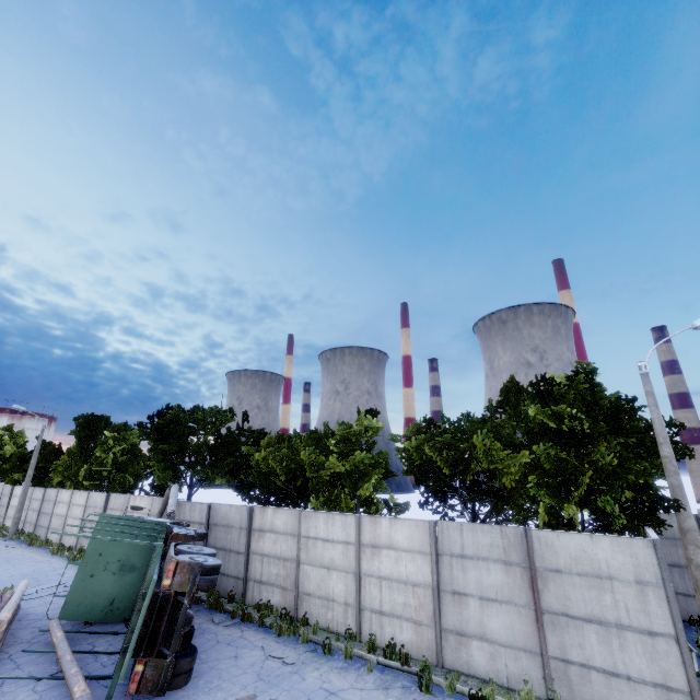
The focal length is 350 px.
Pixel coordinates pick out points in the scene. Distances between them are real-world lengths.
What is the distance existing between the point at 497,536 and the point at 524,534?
75 centimetres

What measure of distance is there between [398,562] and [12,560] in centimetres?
2478

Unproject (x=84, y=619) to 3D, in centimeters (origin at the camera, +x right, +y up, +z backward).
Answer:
(-910, -925, -1201)

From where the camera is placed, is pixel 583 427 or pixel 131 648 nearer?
pixel 131 648

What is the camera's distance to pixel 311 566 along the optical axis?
13047 millimetres

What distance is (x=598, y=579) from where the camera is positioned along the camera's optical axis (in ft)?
27.8

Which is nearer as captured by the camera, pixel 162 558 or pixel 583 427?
pixel 583 427

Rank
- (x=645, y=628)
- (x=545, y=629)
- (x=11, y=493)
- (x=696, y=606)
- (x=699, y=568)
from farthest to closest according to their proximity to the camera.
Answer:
(x=11, y=493) → (x=696, y=606) → (x=699, y=568) → (x=545, y=629) → (x=645, y=628)

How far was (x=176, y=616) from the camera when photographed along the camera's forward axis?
9102 mm

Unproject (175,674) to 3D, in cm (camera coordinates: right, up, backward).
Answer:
(-430, -800, -863)

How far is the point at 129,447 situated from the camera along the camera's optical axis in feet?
96.7

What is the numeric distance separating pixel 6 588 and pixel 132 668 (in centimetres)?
1198

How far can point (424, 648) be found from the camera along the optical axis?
10.2 meters

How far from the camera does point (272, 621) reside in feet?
40.8

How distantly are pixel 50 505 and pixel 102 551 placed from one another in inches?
874

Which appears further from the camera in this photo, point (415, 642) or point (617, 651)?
point (415, 642)

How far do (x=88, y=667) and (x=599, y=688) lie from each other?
13.1 metres

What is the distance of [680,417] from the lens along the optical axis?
7550cm

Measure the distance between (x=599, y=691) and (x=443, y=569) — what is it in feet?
13.3

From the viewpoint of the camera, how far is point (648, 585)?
7.98 m

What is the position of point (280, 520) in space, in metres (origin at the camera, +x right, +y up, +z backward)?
(-2.88, -7.05, -14.52)

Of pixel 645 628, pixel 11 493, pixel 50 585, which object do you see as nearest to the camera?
pixel 645 628

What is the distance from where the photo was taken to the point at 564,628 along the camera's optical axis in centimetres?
858
